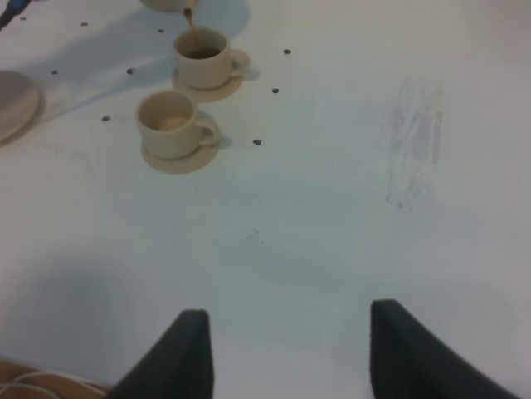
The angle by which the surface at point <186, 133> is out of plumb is 1 degree.
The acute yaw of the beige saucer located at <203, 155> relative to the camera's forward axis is 89 degrees.
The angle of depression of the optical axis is 53 degrees.
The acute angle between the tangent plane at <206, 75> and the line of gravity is 4 degrees.
